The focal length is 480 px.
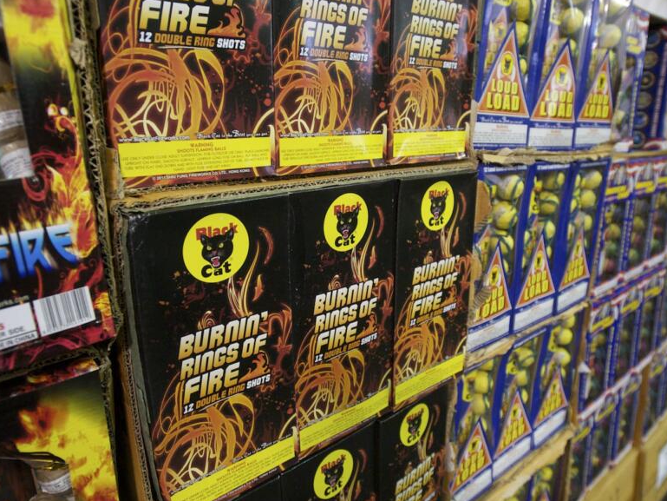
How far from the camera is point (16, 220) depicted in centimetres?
48

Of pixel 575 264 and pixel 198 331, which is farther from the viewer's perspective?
pixel 575 264

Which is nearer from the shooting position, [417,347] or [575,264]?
[417,347]

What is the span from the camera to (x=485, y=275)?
1.11 meters

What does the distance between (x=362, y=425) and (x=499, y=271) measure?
1.65ft

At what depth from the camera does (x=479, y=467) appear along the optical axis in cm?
128

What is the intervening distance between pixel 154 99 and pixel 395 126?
41 cm

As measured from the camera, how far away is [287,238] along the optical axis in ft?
2.32

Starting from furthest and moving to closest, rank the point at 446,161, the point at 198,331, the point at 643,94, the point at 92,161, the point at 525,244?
the point at 643,94 > the point at 525,244 > the point at 446,161 > the point at 198,331 > the point at 92,161

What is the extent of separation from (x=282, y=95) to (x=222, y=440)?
49cm

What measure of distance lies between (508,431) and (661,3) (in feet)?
21.1

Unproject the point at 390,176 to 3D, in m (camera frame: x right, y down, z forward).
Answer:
(0.10, -0.13, 0.83)

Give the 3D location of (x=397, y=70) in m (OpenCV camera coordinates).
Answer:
(0.11, -0.30, 0.80)

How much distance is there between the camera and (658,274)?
1.97m

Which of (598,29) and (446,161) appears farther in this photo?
(598,29)

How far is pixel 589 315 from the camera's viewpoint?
1513mm

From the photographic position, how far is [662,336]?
7.11ft

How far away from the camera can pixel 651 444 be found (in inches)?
85.1

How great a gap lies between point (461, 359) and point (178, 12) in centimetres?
88

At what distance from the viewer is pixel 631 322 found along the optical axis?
73.5 inches

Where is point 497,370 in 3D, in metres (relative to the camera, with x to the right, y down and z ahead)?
(0.44, 0.32, 1.25)

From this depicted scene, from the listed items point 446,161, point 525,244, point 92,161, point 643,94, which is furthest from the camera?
point 643,94

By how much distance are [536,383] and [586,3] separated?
106 centimetres
